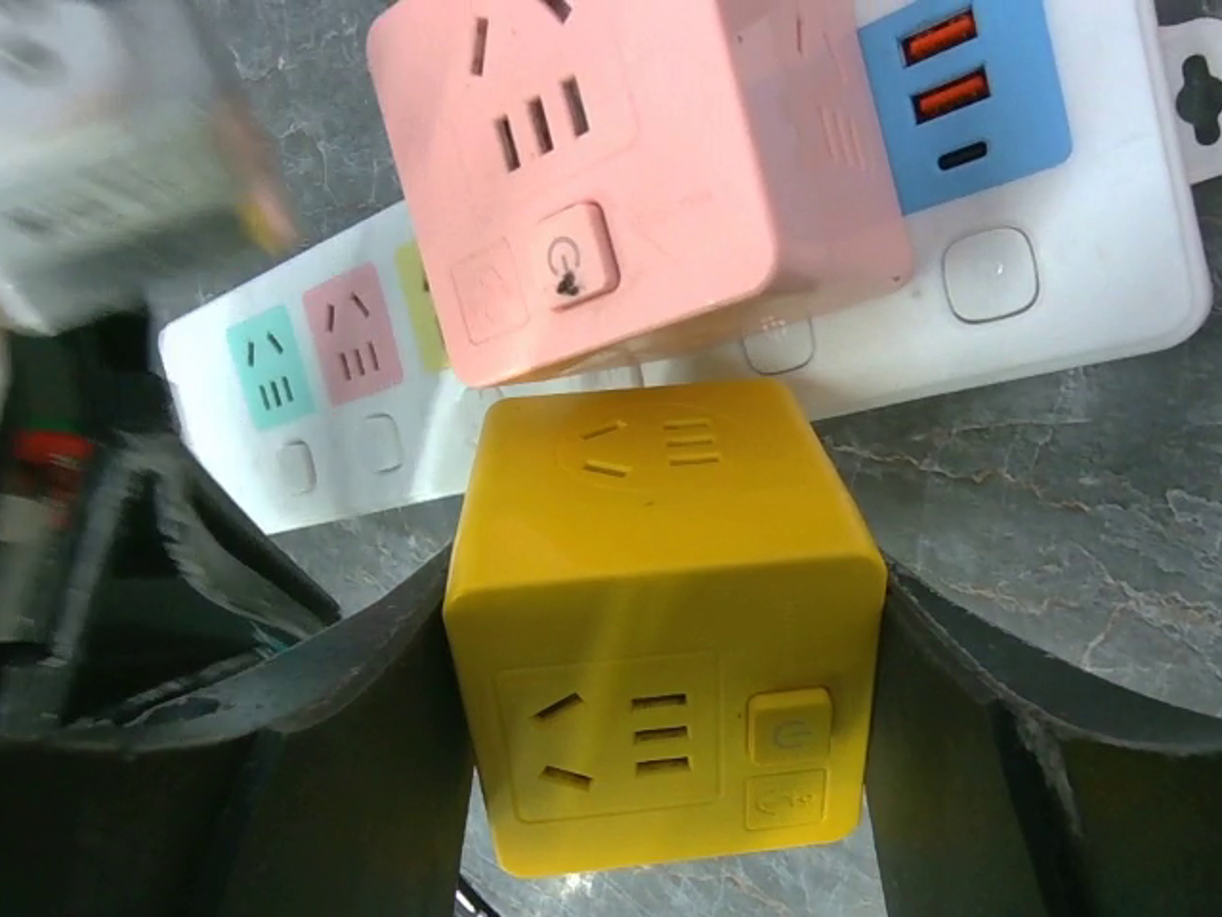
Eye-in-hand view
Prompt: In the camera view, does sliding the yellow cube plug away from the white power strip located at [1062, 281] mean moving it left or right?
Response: Left

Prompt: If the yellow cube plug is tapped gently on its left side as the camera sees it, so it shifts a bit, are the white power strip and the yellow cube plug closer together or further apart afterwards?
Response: Closer together

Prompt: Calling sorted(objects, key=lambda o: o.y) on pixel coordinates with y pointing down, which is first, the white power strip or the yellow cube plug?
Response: The white power strip

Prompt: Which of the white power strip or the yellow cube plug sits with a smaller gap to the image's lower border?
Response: The yellow cube plug

